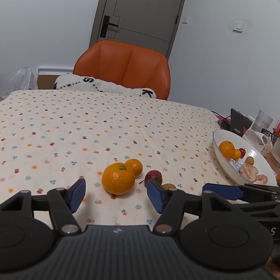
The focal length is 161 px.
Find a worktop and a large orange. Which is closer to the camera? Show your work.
Worktop: pixel (53, 133), depth ≈ 25.5 cm
Large orange: pixel (118, 178), depth ≈ 17.3 cm
Compare the depths: 17.3 < 25.5
Answer: large orange
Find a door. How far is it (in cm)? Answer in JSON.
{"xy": [136, 21], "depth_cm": 125.0}
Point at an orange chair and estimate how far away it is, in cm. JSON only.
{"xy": [125, 66], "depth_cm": 74.4}
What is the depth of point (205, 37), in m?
1.011
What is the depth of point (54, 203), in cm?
7.8
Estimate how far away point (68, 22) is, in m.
1.129
